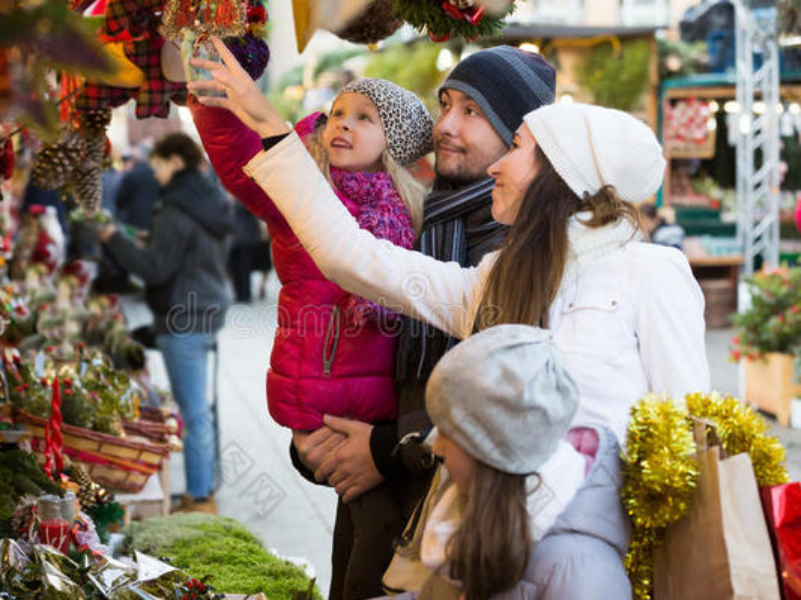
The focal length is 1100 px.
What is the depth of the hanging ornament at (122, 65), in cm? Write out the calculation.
Endpoints: (122, 43), (122, 87)
Actual size ≈ 11.0 cm
Size in the image = 87 - 43 = 44 px
Depth = focal length · actual size / size in the image = 1100 · 11.0 / 44 = 275.0 cm
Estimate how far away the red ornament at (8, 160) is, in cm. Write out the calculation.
Endpoints: (8, 140), (8, 180)
Actual size ≈ 12.2 cm
Size in the image = 180 - 140 = 40 px
Depth = focal length · actual size / size in the image = 1100 · 12.2 / 40 = 335.5 cm
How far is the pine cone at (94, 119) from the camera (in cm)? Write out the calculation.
Endpoints: (80, 118), (111, 118)
Actual size ≈ 9.8 cm
Size in the image = 111 - 80 = 31 px
Depth = focal length · actual size / size in the image = 1100 · 9.8 / 31 = 347.7 cm
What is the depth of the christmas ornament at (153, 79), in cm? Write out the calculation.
Endpoints: (77, 95), (185, 95)
Actual size ≈ 27.9 cm
Size in the image = 185 - 77 = 108 px
Depth = focal length · actual size / size in the image = 1100 · 27.9 / 108 = 284.2 cm
